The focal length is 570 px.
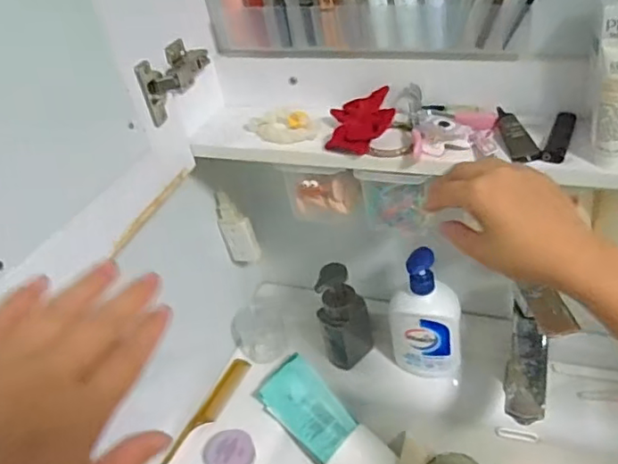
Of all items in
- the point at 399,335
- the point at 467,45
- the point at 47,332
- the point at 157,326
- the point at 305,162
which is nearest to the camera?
the point at 47,332

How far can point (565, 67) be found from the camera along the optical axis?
518mm

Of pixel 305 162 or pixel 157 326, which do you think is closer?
pixel 157 326

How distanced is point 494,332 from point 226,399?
36.9 cm

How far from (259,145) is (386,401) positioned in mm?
405

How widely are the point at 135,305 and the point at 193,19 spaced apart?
1.362 ft

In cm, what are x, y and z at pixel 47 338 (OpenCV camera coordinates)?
(-10.9, 4.5, 25.5)

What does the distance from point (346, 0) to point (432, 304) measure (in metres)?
0.35

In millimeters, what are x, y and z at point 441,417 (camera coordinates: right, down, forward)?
(182, 252, 772)

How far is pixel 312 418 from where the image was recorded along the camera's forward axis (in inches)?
29.16

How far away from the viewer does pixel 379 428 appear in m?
0.78

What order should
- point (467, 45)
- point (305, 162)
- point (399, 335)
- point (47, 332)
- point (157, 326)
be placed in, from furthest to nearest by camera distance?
point (399, 335) → point (305, 162) → point (467, 45) → point (157, 326) → point (47, 332)

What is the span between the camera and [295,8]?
22.77 inches

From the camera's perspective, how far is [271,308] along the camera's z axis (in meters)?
0.82

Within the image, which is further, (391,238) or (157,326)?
(391,238)

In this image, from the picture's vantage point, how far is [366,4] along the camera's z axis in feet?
1.78

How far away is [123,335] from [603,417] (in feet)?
2.03

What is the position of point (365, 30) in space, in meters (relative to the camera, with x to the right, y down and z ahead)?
(0.056, -0.198, 0.559)

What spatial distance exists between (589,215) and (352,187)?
0.24m

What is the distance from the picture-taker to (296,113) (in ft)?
2.00

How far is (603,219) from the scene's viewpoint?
53.9 cm

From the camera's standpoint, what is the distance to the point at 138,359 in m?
0.28

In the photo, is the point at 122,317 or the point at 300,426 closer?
the point at 122,317
